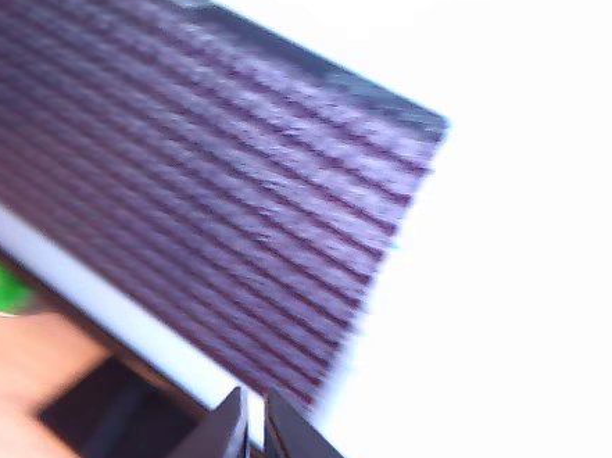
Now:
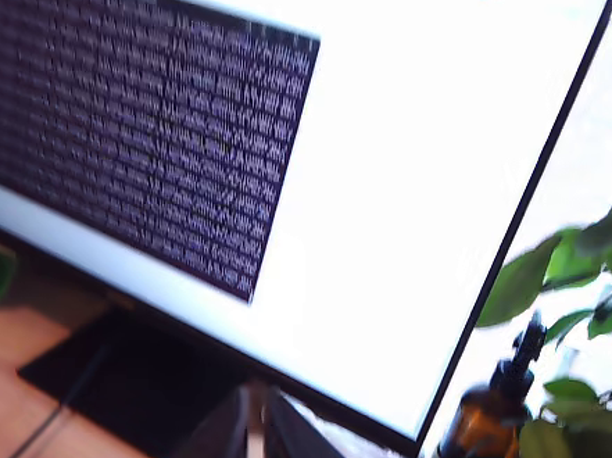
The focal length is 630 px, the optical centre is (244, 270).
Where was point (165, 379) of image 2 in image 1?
hidden
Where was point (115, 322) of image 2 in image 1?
hidden
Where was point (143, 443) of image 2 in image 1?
out of view
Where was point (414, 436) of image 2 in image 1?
out of view
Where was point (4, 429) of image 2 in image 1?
out of view
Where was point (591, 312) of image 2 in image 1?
out of view
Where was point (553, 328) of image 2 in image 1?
out of view
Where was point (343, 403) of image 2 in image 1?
out of view
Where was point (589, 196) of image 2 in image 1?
out of view
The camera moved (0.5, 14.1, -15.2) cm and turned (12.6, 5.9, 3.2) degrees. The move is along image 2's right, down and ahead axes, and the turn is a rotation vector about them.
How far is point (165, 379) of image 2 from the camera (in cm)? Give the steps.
In image 1: hidden, so can't triangulate
Estimated depth ≈ 64.3 cm
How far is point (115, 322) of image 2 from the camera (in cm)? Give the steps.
In image 1: hidden, so can't triangulate
Estimated depth ≈ 70.9 cm
